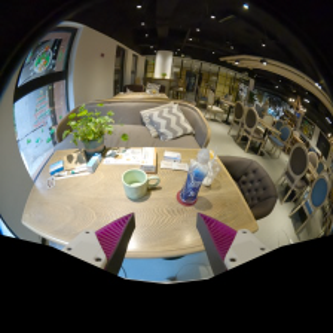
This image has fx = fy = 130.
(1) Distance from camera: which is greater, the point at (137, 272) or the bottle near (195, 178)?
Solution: the point at (137, 272)
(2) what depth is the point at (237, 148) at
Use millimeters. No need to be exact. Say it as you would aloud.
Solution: two thousand six hundred sixteen millimetres
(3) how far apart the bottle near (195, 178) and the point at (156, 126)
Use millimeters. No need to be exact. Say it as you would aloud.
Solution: one thousand ninety-five millimetres
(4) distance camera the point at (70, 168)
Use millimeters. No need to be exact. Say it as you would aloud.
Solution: five hundred seventy-seven millimetres
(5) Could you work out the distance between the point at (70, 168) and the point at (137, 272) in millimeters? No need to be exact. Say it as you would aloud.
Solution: nine hundred twenty-one millimetres
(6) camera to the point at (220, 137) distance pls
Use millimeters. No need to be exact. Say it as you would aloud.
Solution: two thousand nine hundred twenty-four millimetres
